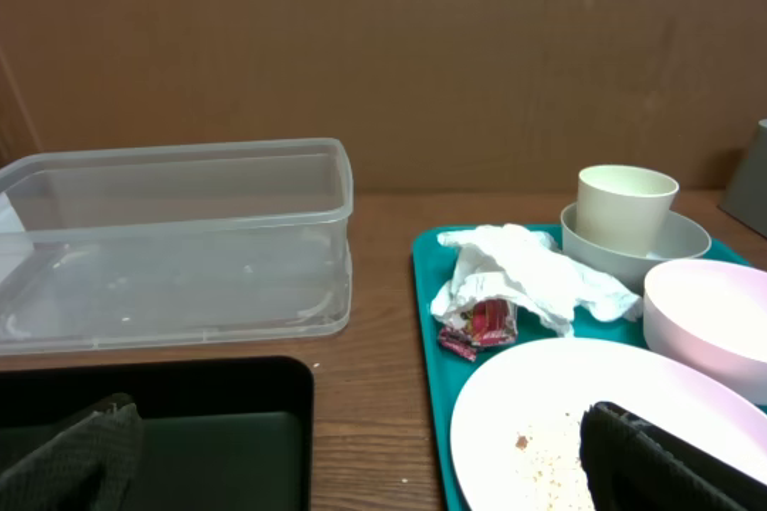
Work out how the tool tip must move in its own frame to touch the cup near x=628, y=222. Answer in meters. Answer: Measured from the fingertips in the gripper frame, the cup near x=628, y=222 lies 0.222 meters right, 0.071 meters down and 0.288 meters forward.
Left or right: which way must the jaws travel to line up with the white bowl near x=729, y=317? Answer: Right, no doubt.
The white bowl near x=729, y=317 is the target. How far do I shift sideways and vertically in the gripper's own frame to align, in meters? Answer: The gripper should go 0.275 meters right and 0.119 meters down.
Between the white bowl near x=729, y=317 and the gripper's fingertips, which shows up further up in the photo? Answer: In the photo, the white bowl near x=729, y=317 appears further up.
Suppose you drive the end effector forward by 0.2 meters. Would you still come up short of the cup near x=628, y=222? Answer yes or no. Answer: yes
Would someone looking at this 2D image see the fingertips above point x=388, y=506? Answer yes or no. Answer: Yes.
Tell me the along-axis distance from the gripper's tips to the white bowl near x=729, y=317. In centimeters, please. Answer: About 21.9 centimeters.
